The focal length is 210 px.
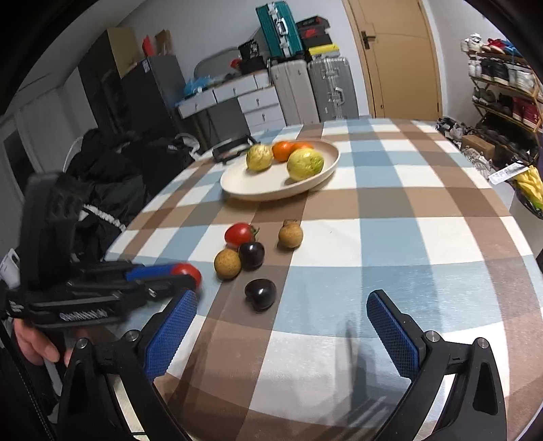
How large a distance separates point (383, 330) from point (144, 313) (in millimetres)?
250

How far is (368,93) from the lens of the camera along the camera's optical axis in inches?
73.35

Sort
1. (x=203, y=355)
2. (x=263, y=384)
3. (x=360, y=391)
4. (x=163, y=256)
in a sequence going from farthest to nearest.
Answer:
(x=163, y=256) > (x=203, y=355) > (x=263, y=384) > (x=360, y=391)

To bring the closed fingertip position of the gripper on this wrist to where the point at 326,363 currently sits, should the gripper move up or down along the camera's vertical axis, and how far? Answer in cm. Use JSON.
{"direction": "down", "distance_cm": 5.7}

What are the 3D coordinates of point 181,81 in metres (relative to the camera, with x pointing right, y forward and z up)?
(-1.196, 1.782, 1.835)

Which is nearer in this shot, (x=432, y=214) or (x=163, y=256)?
(x=432, y=214)

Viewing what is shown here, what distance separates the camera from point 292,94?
5.412 ft

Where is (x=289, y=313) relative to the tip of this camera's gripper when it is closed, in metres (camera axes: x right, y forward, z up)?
(0.006, 0.039, -0.030)

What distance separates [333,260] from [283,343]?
0.092m

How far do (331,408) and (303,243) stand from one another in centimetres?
16.5

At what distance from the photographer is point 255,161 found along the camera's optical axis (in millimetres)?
363

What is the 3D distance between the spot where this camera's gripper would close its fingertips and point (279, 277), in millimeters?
70

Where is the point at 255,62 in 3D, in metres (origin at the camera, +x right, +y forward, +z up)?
(-0.256, 1.492, 1.672)

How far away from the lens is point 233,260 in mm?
204

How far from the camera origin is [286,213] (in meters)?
0.273

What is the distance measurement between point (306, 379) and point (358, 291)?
0.085 meters

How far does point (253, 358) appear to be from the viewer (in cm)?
14.3

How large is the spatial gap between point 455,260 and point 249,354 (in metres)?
0.209

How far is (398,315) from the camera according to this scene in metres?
0.079

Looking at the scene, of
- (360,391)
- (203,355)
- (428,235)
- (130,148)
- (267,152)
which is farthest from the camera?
(130,148)

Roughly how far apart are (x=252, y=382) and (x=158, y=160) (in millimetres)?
1002

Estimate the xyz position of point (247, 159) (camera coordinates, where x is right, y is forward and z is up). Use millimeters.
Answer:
(-63, 372, 141)

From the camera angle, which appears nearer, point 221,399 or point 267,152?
point 221,399

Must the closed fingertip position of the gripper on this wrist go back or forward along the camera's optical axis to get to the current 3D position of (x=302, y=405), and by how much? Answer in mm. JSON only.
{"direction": "back", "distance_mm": 22}

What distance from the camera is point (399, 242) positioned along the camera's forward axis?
18.9cm

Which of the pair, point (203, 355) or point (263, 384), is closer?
point (263, 384)

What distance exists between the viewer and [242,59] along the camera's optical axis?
4.870ft
